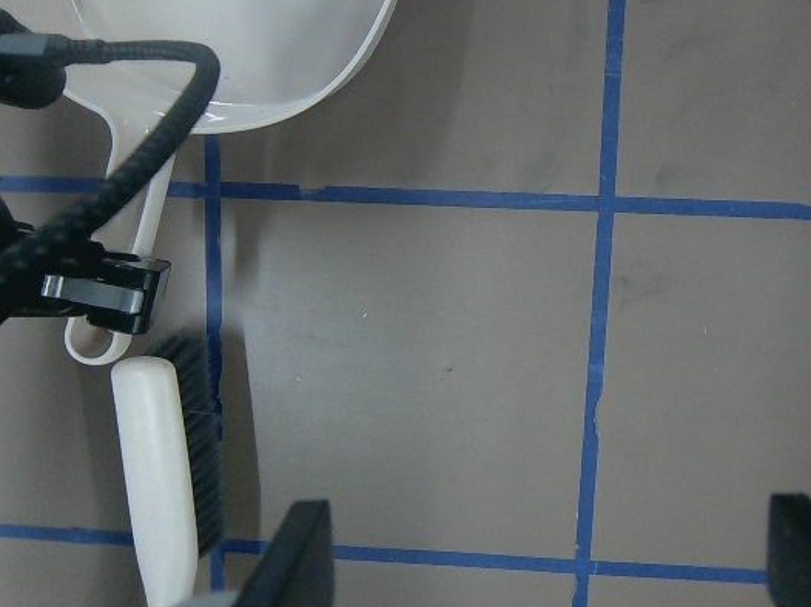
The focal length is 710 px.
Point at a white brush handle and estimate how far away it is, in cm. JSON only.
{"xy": [144, 382], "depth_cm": 40.5}
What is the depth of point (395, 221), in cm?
44.4
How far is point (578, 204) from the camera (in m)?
0.44
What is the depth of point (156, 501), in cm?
41.2
